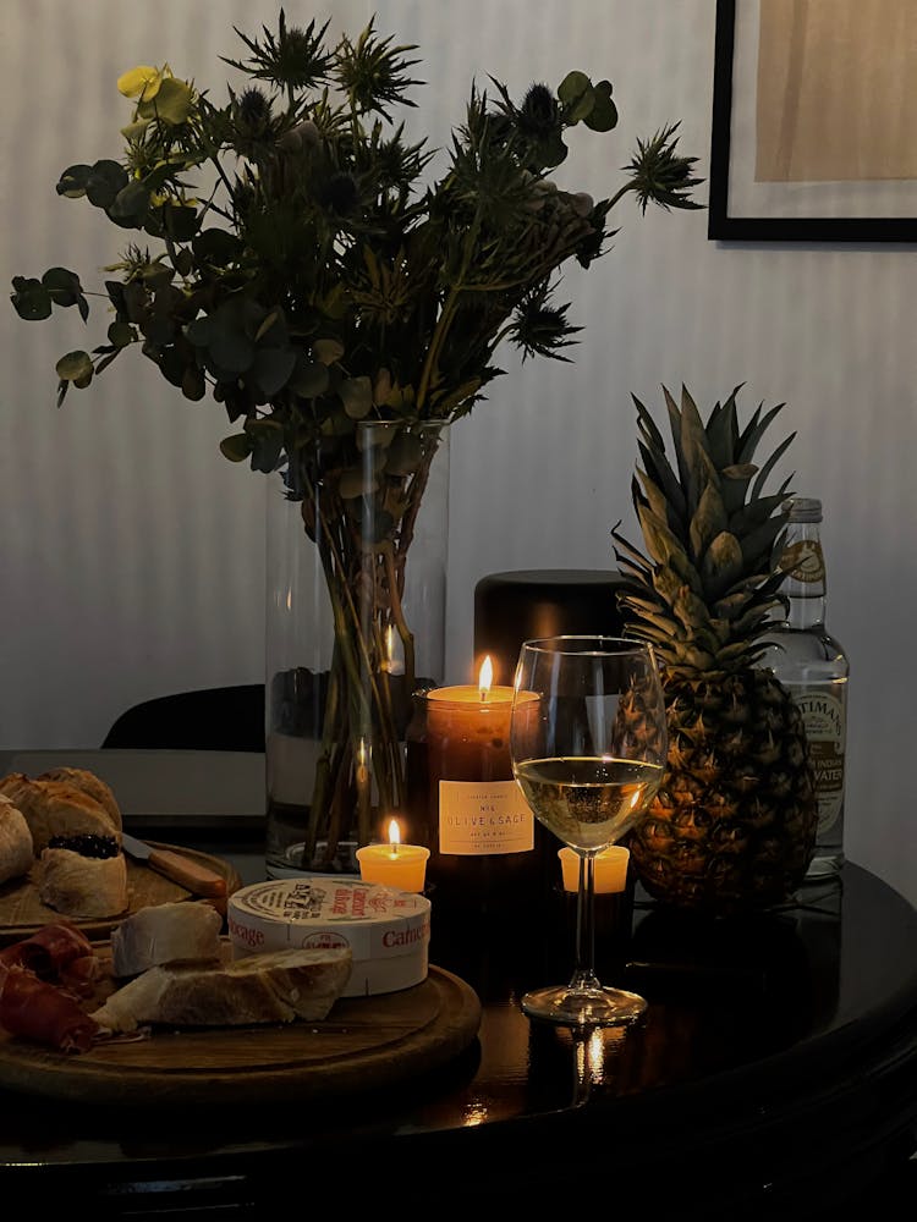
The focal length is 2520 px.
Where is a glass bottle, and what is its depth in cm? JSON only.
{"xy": [813, 676], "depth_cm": 161.6}
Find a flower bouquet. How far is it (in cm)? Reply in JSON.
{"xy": [342, 309], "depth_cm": 147.8}
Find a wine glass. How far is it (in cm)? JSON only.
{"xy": [587, 782], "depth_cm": 132.5}
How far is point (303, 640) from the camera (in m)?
1.555
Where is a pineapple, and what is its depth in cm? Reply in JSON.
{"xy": [714, 665], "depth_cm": 154.6}
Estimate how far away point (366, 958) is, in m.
1.298
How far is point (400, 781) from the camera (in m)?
1.548
